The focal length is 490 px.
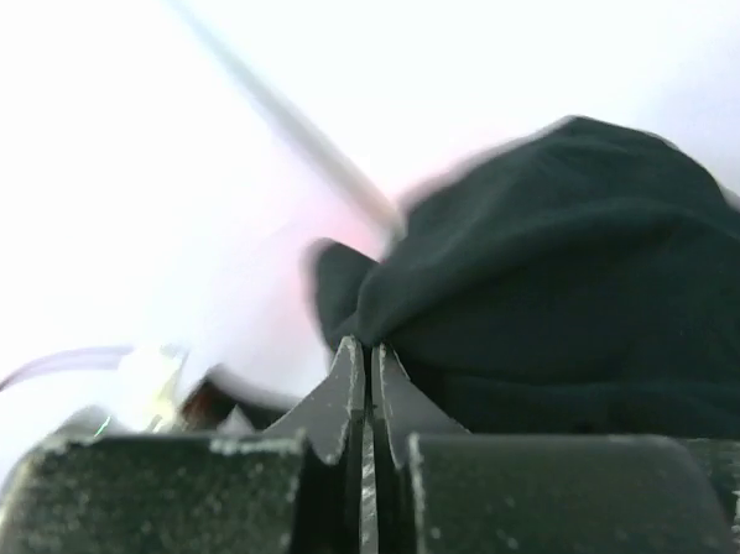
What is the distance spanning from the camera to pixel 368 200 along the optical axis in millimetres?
1085

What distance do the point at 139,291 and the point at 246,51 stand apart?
1.514 feet

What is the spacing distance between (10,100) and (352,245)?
2.118 feet

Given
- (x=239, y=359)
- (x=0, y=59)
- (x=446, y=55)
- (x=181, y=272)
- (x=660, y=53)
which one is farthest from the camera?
(x=239, y=359)

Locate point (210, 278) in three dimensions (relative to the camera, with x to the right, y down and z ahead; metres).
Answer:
(-0.297, 0.004, 0.908)

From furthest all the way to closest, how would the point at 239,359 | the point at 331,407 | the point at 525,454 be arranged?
the point at 239,359 > the point at 331,407 > the point at 525,454

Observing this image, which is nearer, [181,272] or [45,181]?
[45,181]

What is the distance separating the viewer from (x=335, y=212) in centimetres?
105.9

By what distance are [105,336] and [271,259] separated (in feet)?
1.071

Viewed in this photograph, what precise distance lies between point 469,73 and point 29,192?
26.47 inches

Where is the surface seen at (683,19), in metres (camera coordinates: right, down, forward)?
(0.297, -0.244, 0.453)

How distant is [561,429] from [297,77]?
0.800 m

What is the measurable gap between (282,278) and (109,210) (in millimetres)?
338

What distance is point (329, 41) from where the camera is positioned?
73.1 centimetres

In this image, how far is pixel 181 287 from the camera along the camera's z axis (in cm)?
87.7

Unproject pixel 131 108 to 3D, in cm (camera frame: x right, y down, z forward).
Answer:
(-39.6, -28.1, 80.5)

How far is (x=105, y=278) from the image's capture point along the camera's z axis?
0.804 metres

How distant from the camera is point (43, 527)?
30 millimetres

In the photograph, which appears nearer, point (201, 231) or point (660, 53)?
point (660, 53)

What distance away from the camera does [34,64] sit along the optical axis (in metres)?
0.724

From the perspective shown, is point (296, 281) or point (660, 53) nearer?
point (660, 53)

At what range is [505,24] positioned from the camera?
0.555m

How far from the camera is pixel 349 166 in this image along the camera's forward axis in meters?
1.034
